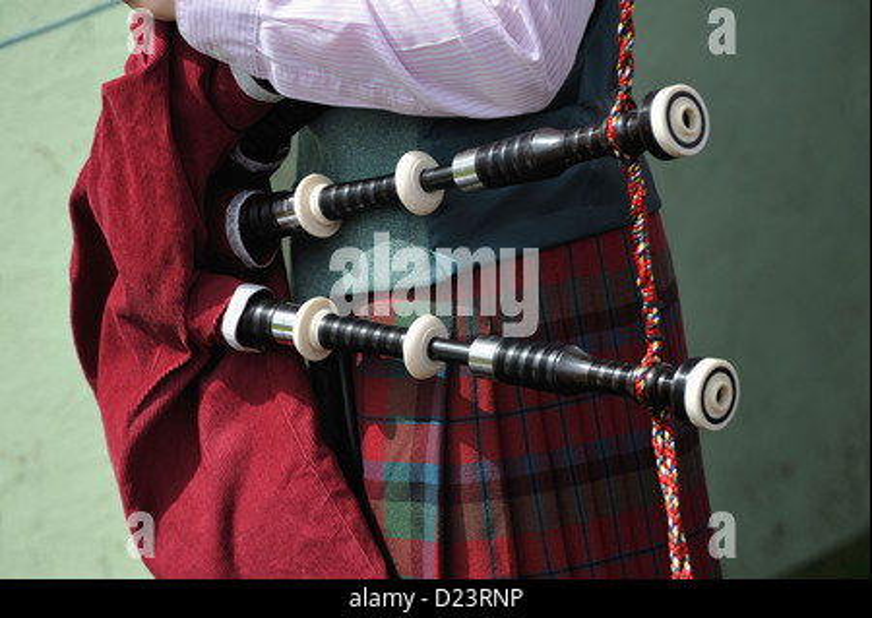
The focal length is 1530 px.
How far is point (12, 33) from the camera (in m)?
1.761
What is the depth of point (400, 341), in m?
1.339
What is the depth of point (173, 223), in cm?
140.8
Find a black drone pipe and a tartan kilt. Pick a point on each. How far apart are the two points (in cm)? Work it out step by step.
Black drone pipe: at (491, 359), depth ≈ 128.7 cm
Tartan kilt: at (533, 440), depth ≈ 138.1 cm
Offset across the image ≈ 8.7 cm
Depth offset = 138.1 − 128.7 = 9.4 cm
Straight-line distance = √(offset across the image² + depth offset²) = √(8.7² + 9.4²) = 12.8 cm
